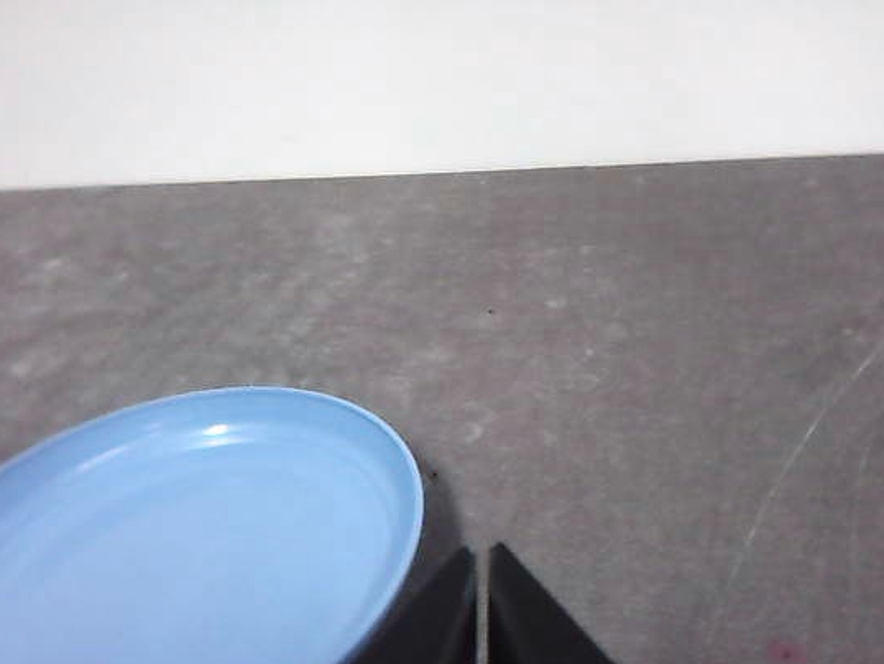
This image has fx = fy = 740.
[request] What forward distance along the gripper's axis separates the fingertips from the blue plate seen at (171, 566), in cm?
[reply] 14.8 centimetres.
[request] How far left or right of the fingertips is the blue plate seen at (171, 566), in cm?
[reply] 12.3 centimetres left.
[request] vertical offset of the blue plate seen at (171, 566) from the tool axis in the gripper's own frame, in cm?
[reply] 10.0 centimetres down.
